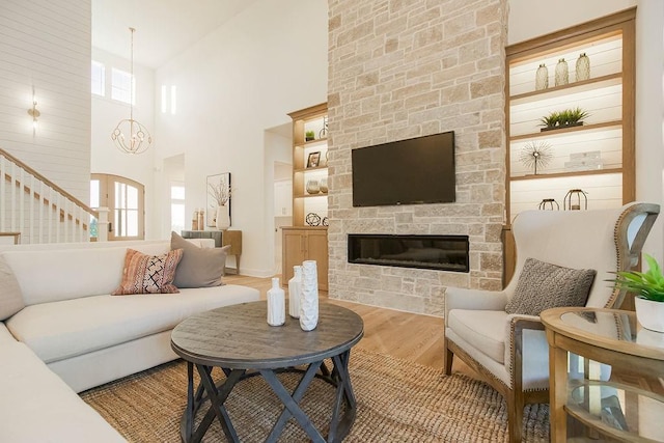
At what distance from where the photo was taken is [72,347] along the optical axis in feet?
5.42

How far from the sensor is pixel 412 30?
3.60 m

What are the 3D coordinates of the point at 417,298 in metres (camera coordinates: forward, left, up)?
(3.52, -0.95, -0.85)

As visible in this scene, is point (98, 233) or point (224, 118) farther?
point (224, 118)

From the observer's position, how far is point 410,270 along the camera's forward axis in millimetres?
3592

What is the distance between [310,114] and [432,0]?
7.35 feet

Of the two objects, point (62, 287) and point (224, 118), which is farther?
point (224, 118)

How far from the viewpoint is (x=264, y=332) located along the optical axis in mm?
1487

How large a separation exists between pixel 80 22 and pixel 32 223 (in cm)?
364

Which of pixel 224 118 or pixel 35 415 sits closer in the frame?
pixel 35 415

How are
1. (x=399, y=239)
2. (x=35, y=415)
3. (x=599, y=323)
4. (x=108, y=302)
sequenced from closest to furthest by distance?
(x=35, y=415) < (x=599, y=323) < (x=108, y=302) < (x=399, y=239)

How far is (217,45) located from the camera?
6.87 metres

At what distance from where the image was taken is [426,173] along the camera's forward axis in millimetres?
3465

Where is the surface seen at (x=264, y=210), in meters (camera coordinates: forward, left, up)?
(5.91, 1.26, 0.21)

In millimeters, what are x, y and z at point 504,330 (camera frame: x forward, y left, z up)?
(1515, -823, -519)

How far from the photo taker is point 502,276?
3.04m

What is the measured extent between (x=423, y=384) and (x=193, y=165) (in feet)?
22.7

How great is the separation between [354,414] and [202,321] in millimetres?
897

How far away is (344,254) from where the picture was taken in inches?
163

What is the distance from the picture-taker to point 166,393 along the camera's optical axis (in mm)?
1793

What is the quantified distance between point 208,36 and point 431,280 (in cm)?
714

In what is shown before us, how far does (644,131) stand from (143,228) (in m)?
9.40

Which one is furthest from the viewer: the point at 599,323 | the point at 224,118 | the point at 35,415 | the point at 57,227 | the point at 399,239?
the point at 224,118
